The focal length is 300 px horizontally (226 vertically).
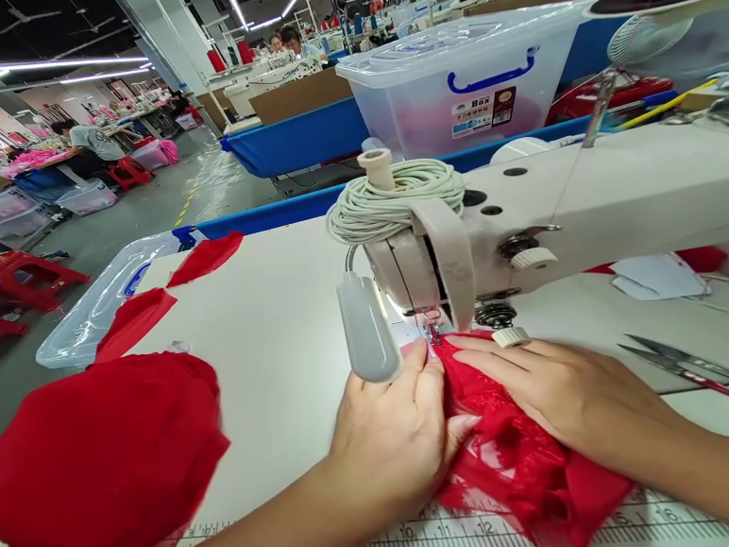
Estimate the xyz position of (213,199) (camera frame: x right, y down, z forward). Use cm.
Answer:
(-165.1, -108.1, 298.6)

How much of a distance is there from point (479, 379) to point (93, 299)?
3.044 ft

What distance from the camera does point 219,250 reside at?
54.7 cm

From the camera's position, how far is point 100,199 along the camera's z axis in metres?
3.932

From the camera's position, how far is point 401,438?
0.791 ft

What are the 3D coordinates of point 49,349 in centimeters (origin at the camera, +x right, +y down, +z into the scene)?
(-74.6, 24.3, 63.2)

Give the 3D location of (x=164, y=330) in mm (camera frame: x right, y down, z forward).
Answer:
(-296, 113, 419)

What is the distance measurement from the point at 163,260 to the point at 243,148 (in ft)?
3.828

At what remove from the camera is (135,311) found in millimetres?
454

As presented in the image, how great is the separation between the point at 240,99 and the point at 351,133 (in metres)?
0.695

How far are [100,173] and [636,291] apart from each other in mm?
6326

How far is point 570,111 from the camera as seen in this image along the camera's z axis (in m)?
1.574

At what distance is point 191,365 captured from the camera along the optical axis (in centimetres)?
33.7

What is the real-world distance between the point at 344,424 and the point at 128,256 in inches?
39.59

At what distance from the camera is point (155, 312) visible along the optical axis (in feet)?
1.471

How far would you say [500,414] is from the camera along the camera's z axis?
254 mm

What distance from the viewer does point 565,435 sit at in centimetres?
23.6
